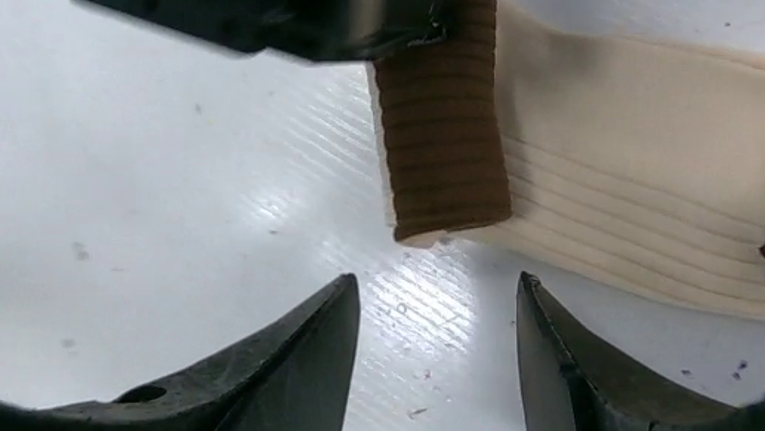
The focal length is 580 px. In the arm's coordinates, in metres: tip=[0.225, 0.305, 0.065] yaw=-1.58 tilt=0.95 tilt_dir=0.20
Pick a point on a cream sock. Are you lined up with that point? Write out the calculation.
Cream sock: at (734, 182)
Spot straight below the gripper: (486, 280)
Error right in the image ≈ 0.080 m
Error up in the image ≈ 0.032 m
Image right, in the arm's axes = (cos(yaw), sin(yaw)) = (cos(-1.58), sin(-1.58)) = (-0.009, -1.000)
Image up, in the arm's axes = (-sin(yaw), cos(yaw)) = (1.000, -0.009)
Move = error right · image right + error up · image up = 0.080 · (-0.009, -1.000) + 0.032 · (1.000, -0.009) = (0.031, -0.080) m
Goal = tip + move = (0.225, 0.305) + (0.031, -0.080) = (0.256, 0.225) m
Length of the move = √(0.031² + (-0.080)²) = 0.086 m
Lined up (within 0.02 m)? 0.086 ≥ 0.02, so no
